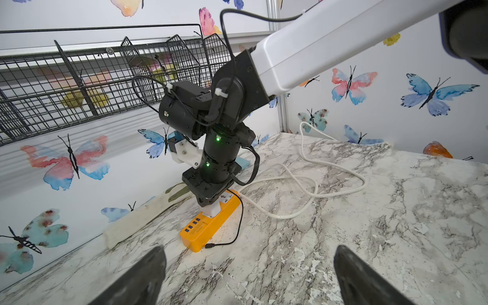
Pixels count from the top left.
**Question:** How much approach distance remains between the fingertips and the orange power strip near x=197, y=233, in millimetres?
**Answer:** The orange power strip near x=197, y=233: 183 millimetres.

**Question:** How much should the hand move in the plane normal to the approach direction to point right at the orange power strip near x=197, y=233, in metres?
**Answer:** It's 0.100 metres left and 0.204 metres down.

